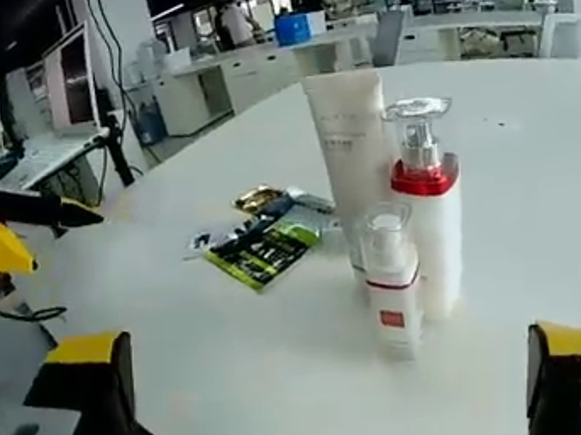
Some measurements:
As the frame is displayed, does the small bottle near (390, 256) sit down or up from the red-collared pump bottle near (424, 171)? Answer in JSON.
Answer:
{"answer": "down"}
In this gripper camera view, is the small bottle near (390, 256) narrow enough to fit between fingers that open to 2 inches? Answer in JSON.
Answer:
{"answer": true}
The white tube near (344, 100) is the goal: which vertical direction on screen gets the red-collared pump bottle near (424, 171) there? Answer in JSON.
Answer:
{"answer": "up"}
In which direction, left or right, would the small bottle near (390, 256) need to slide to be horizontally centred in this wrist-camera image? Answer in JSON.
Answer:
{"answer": "left"}
